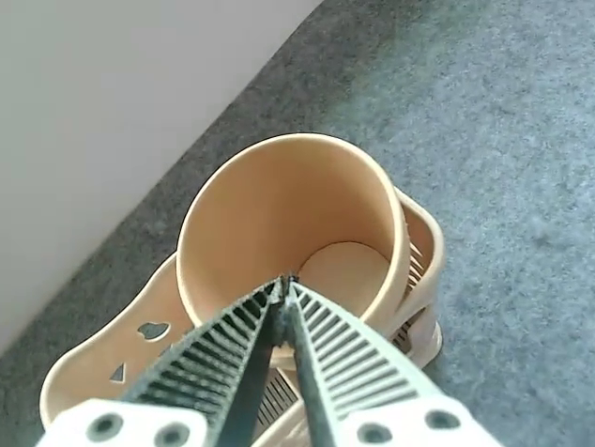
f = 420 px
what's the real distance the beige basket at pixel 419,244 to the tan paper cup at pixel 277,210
About 5.9 cm apart.
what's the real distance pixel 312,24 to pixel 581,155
About 28.1 cm apart.
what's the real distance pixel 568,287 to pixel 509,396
About 7.6 cm apart.
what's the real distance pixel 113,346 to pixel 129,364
About 1.7 cm apart.
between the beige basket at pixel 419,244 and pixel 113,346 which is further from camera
The farther one is pixel 113,346.
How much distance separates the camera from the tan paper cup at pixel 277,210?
I'd say 17.3 cm.
